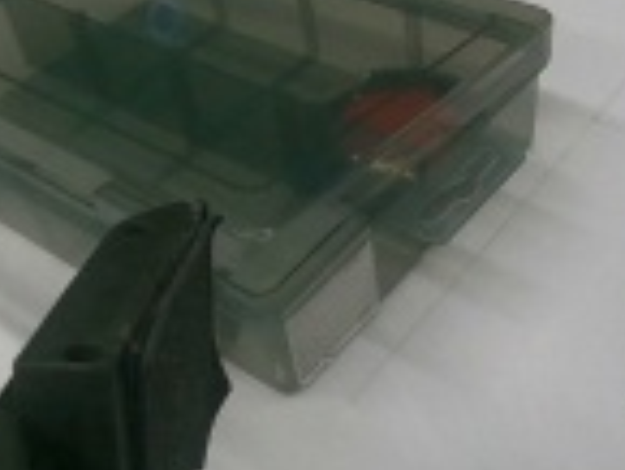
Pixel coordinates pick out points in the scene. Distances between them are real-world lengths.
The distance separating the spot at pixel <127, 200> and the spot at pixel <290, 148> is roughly 7.0 cm.
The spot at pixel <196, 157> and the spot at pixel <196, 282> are 23.2 cm apart.
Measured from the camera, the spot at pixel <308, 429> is 24.0 cm away.
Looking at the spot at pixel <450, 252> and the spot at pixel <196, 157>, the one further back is the spot at pixel <196, 157>.
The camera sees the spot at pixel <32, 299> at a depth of 28.7 cm.
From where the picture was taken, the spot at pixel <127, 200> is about 23.3 cm away.
